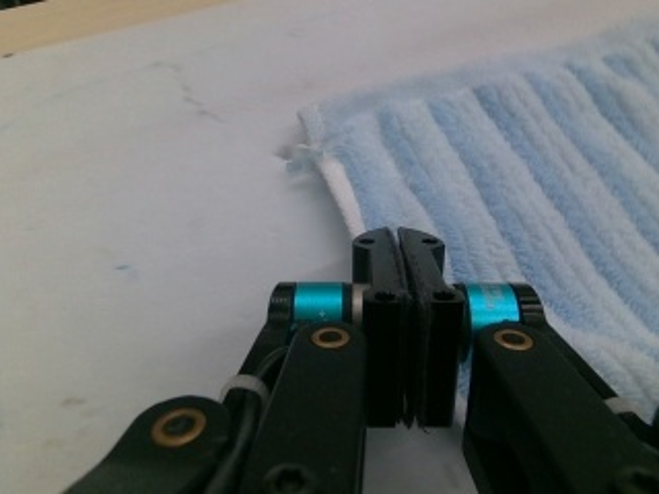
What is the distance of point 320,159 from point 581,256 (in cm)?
8.0

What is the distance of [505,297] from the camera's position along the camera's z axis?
0.079 metres

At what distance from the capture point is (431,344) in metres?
0.075

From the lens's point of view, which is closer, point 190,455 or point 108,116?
point 190,455

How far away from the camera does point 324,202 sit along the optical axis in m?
0.132

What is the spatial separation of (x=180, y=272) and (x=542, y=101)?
0.131m

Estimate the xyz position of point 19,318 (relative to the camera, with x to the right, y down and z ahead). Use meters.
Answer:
(-0.080, 0.018, 0.117)

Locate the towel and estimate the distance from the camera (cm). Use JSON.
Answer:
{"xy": [612, 175], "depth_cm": 13.3}

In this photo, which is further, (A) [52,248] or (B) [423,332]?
(A) [52,248]

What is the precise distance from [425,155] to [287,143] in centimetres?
4.5

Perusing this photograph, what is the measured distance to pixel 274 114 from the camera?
0.153 meters

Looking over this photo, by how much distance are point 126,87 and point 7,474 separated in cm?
12.6

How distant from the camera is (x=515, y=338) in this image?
0.234 feet

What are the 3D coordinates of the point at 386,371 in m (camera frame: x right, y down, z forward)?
(0.010, 0.022, 0.078)

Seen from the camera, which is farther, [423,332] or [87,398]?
[87,398]

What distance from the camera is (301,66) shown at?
166 mm

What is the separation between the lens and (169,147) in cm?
14.7

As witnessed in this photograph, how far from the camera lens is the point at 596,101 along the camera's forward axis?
0.151 m
